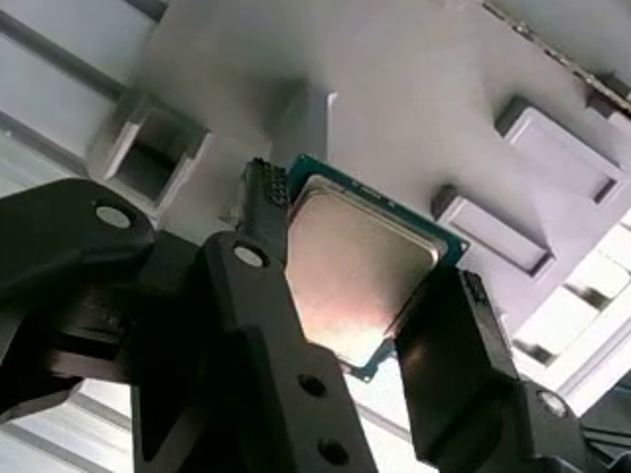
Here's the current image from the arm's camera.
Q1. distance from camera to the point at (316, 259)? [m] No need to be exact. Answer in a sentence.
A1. Relative to the camera, the point at (316, 259) sits at a depth of 0.15 m.

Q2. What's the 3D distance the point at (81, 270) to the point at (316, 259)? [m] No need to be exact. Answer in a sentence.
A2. A string stretched from the point at (81, 270) to the point at (316, 259) would measure 0.06 m.

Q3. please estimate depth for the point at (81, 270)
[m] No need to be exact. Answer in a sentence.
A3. From the lens, the point at (81, 270) is about 0.10 m away.

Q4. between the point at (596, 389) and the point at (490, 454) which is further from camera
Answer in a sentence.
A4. Of the two, the point at (596, 389) and the point at (490, 454), the farther is the point at (596, 389).

